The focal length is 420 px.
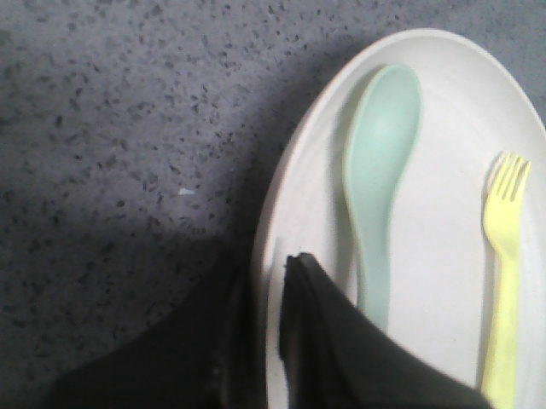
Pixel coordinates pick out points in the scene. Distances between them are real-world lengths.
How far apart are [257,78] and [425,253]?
10.9 centimetres

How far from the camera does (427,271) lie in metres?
0.192

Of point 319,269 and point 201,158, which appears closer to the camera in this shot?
point 319,269

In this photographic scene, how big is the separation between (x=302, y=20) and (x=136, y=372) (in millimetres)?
154

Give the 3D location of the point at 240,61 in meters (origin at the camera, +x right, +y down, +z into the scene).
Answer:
(-0.012, -0.046, 0.155)

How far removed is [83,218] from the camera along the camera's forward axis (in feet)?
0.379

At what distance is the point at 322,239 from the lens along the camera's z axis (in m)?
0.155

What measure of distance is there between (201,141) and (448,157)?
129 mm

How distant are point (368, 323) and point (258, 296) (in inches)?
1.56

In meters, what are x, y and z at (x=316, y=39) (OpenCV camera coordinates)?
(0.019, -0.063, 0.181)

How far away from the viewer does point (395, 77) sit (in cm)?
16.8

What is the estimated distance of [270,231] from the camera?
4.72 inches

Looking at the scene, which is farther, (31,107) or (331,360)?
(31,107)

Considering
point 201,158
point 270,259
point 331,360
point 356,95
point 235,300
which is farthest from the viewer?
point 356,95

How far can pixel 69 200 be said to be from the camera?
114 mm

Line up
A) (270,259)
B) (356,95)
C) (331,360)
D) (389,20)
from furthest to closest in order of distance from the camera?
(389,20) → (356,95) → (270,259) → (331,360)

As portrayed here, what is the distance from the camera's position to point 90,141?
119 mm

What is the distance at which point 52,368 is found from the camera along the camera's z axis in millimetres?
107

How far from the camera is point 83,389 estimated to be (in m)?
0.057

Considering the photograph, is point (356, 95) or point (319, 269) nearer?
point (319, 269)

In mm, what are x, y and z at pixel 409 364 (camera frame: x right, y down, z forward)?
(22, 29, 69)

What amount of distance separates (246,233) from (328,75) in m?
0.082

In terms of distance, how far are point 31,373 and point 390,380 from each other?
3.49 inches
